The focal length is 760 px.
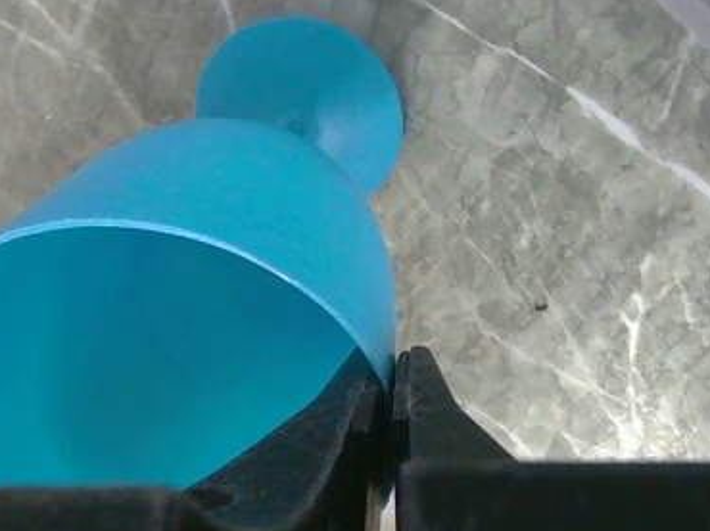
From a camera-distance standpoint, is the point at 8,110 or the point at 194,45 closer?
the point at 194,45

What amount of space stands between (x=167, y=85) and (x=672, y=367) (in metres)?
0.23

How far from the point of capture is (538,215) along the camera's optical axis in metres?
0.27

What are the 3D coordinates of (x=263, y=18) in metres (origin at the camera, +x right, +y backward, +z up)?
(-0.034, -0.287, 0.093)

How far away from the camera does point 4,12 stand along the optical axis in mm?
325

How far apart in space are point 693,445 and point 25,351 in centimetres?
23.5

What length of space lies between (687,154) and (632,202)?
2.5 centimetres

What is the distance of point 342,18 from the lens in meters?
0.28

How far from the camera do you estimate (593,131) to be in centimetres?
25.6

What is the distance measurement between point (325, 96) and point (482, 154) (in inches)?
2.38

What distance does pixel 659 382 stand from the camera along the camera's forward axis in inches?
10.79

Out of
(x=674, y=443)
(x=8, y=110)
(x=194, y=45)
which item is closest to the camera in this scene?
(x=674, y=443)

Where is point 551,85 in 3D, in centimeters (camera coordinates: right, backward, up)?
(6.8, -25.7, 6.3)

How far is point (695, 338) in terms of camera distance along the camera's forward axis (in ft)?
0.87

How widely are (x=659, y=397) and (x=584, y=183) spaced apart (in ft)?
0.29

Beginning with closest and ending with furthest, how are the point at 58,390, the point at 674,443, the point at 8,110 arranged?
the point at 58,390, the point at 674,443, the point at 8,110

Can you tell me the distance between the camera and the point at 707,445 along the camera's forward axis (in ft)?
0.90

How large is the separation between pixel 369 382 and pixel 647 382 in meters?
0.19

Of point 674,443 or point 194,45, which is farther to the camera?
point 194,45

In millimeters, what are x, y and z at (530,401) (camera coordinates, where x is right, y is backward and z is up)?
(70, -294, -54)

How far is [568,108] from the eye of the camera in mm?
257

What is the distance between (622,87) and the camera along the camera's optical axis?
249mm

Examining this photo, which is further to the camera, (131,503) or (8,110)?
(8,110)
